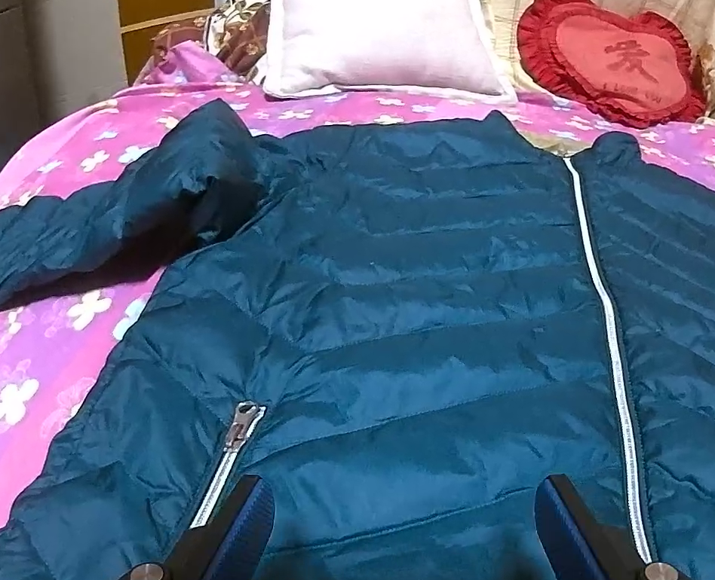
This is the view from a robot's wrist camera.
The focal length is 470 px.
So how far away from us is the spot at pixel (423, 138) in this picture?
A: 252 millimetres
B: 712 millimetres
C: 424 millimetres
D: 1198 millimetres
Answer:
C
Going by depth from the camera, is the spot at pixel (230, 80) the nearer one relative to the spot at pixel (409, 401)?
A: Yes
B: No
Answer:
B
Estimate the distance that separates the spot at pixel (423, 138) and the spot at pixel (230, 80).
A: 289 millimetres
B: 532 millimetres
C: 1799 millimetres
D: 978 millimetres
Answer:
B
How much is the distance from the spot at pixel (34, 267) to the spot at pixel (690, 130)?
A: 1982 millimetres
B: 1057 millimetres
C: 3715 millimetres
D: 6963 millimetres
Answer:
B
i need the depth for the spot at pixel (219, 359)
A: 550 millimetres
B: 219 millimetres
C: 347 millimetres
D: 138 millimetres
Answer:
B
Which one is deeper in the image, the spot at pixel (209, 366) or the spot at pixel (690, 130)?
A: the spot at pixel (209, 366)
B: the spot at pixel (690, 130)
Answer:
B
